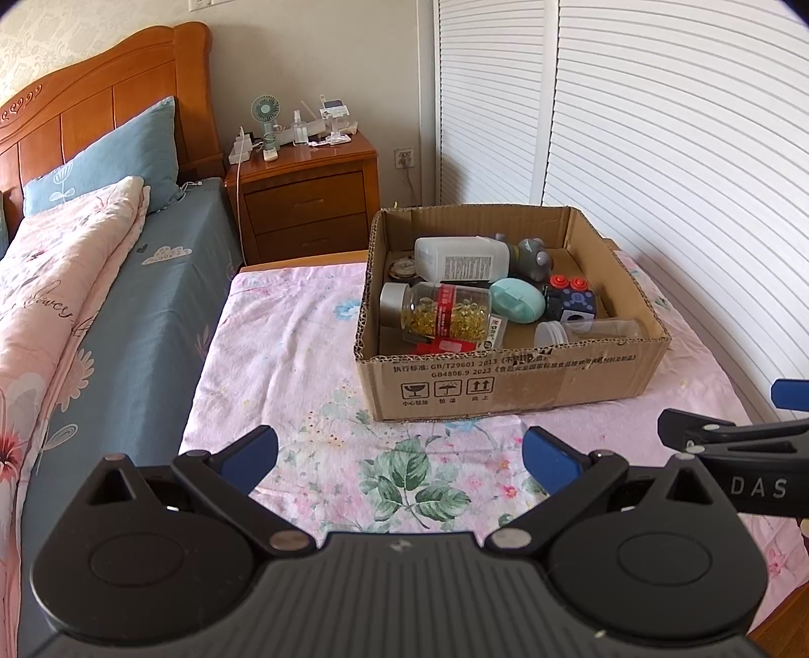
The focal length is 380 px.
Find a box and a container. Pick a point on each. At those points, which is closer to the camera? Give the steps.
Box: at (515, 378), depth ≈ 26.9 cm
Container: at (425, 309), depth ≈ 30.7 cm
Compare the depths: 26.9 < 30.7
Answer: box
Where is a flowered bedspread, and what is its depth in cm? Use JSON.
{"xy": [279, 366], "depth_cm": 35.8}
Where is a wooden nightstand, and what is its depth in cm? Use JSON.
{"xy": [313, 202], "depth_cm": 111.1}
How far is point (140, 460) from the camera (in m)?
0.376
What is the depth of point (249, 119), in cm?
116.0
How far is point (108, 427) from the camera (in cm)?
40.1
